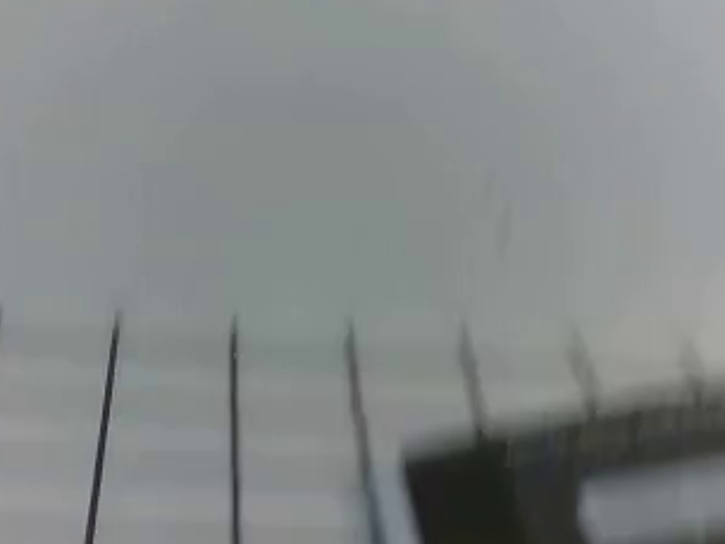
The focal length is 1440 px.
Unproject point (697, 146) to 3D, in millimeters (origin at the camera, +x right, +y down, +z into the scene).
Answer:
(131, -49, 577)

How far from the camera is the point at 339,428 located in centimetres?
52.2

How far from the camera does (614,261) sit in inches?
23.47

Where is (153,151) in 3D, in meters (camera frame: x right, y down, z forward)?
(-0.080, -0.046, 0.548)

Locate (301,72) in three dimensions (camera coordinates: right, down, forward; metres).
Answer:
(-0.023, -0.075, 0.542)

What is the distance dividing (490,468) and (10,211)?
8.27 inches

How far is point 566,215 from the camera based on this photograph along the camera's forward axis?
58.4cm

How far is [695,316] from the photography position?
2.010ft

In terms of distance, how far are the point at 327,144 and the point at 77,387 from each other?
134mm

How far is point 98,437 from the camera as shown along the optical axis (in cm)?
50.1

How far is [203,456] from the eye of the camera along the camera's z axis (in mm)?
498

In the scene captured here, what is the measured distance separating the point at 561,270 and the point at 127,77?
0.194m

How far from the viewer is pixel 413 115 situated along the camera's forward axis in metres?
0.556

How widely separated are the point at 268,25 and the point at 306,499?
17.6 cm

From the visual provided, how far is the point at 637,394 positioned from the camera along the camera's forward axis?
0.562 meters

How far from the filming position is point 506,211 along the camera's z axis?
580 mm

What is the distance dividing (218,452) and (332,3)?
0.169 m
